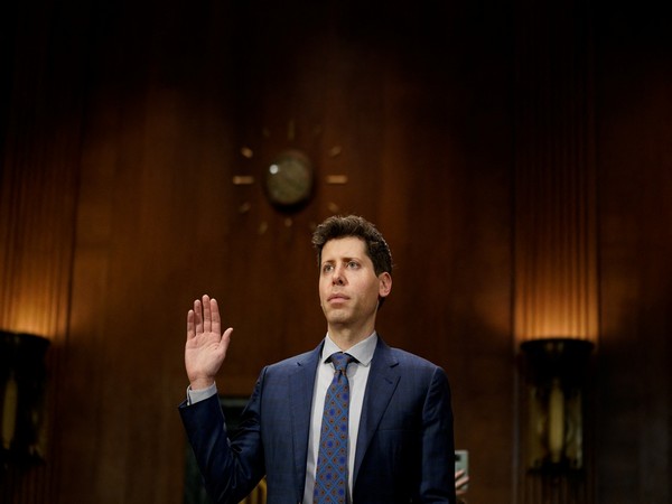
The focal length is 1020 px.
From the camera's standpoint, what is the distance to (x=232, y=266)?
22.0 ft

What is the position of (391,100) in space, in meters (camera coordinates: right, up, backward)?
(0.37, 1.01, -6.76)

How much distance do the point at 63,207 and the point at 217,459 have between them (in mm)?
4778

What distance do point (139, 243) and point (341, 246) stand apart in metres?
4.28

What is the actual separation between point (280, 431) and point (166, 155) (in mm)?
4603

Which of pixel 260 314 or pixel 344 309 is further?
pixel 260 314

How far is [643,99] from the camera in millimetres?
6465

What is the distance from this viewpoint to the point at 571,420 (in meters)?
5.99

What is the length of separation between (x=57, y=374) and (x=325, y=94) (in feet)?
8.43

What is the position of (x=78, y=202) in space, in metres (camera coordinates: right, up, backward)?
(-1.76, 0.34, -6.97)

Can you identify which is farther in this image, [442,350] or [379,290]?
[442,350]

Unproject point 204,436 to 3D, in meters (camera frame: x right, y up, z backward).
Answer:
(-0.32, -0.45, -2.48)

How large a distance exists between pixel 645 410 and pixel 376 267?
3.86 meters

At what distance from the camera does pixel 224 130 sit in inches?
272

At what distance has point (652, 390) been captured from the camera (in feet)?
20.0

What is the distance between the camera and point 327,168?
22.1ft

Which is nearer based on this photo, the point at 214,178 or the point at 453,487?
the point at 453,487

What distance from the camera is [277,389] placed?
105 inches

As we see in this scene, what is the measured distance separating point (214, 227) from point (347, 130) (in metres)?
1.10

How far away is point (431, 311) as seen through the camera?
254 inches

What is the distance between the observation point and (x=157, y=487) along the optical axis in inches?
255
